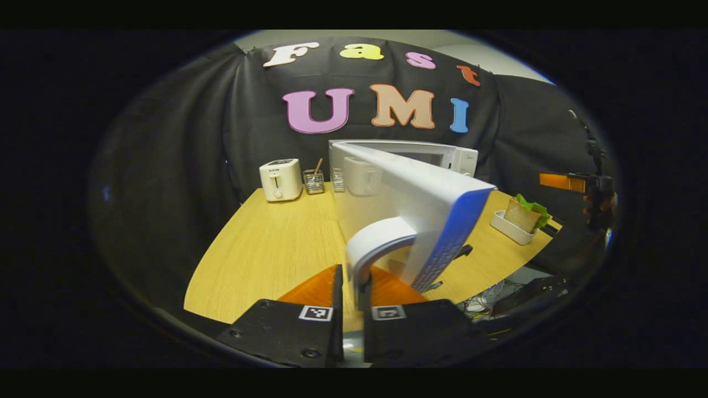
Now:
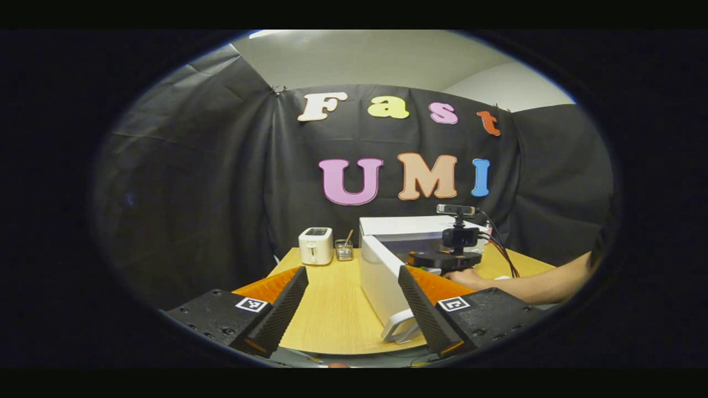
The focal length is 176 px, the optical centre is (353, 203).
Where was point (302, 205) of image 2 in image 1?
[265, 141]
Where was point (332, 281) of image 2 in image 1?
[302, 217]
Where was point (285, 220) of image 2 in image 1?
[247, 158]
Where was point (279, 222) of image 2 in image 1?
[240, 161]
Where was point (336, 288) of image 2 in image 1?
[306, 222]
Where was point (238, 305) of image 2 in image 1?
on the gripper
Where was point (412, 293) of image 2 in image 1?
on the gripper
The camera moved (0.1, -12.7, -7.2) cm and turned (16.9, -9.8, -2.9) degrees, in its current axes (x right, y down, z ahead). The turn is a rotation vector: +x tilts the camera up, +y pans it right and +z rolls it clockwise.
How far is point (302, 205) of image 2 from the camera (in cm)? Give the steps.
Same point in image 1: (265, 141)
Lens distortion: too large to triangulate
Depth by eye ≈ 85.5 cm
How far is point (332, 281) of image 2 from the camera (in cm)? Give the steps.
Same point in image 1: (302, 217)
Lens distortion: too large to triangulate
Depth by eye ≈ 56.8 cm
